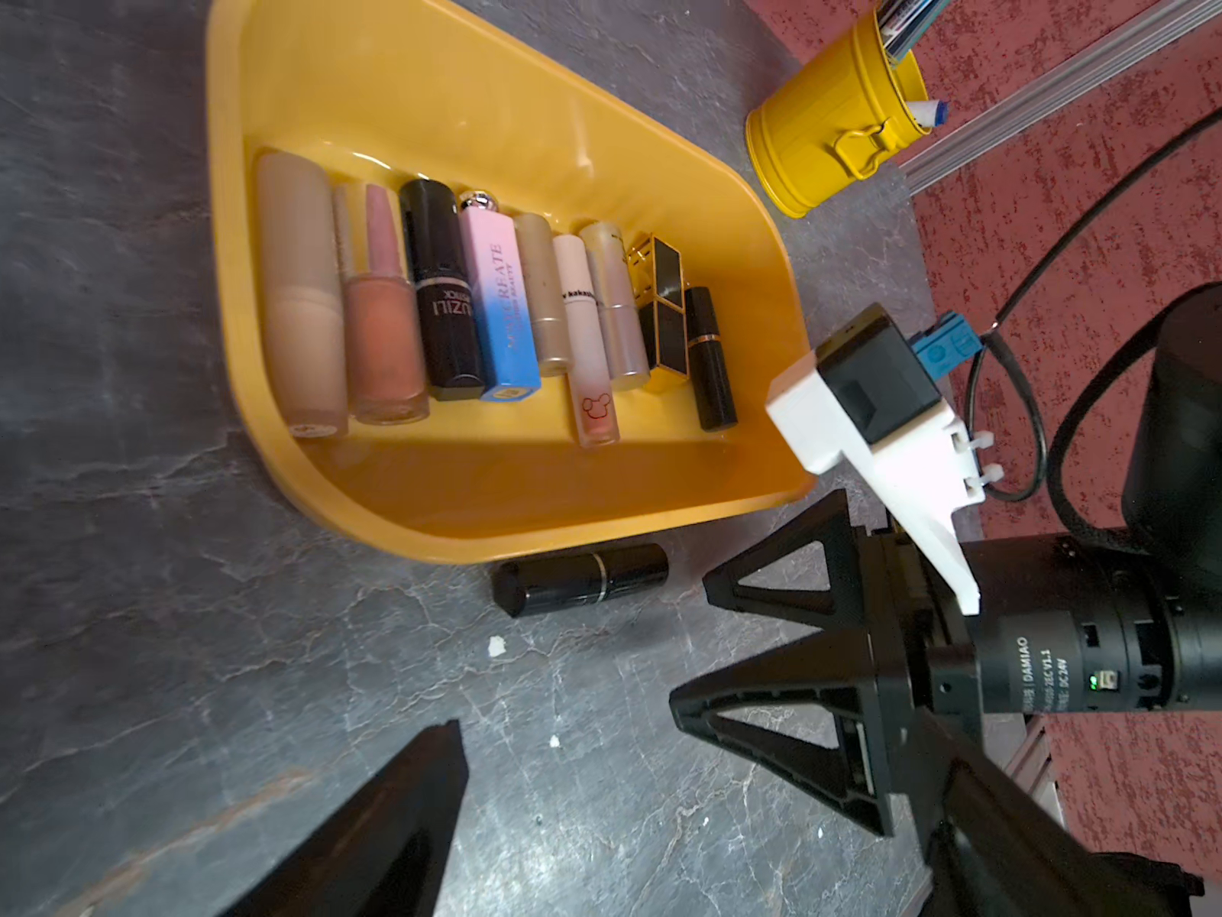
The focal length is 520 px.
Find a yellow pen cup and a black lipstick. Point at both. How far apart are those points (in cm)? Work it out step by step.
Yellow pen cup: pixel (821, 150), depth ~ 39.5 cm
Black lipstick: pixel (579, 579), depth ~ 20.1 cm
Offset in the image plane ~ 30.2 cm
Depth offset = 39.5 - 20.1 = 19.4 cm
Distance = sqrt(offset in the image plane**2 + depth offset**2) = sqrt(30.2**2 + 19.4**2) = 35.9 cm
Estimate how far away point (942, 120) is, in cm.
36.1
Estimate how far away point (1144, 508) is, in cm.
15.2
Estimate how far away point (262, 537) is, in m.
0.155
